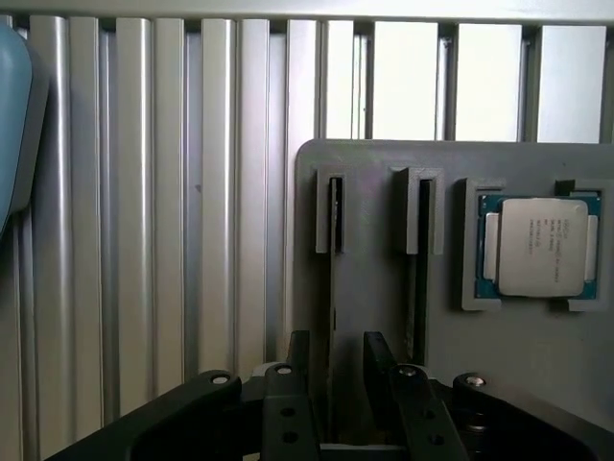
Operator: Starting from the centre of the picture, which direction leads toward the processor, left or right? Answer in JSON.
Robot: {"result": "right"}
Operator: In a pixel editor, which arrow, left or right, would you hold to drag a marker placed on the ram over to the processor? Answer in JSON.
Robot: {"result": "right"}
